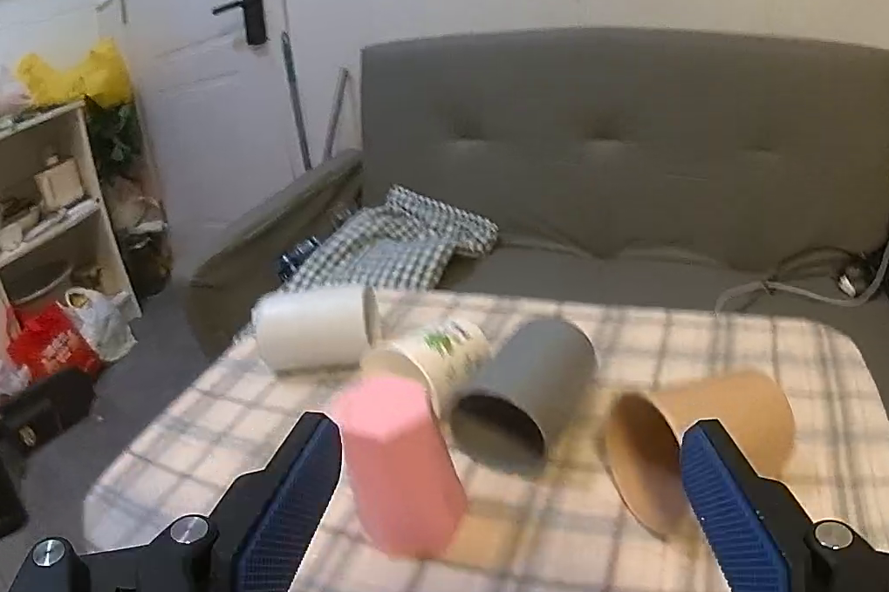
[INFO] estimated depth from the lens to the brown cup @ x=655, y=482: 12.6 in
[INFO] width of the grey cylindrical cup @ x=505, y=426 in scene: 2.5 in
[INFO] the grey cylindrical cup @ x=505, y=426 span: 4.5 in
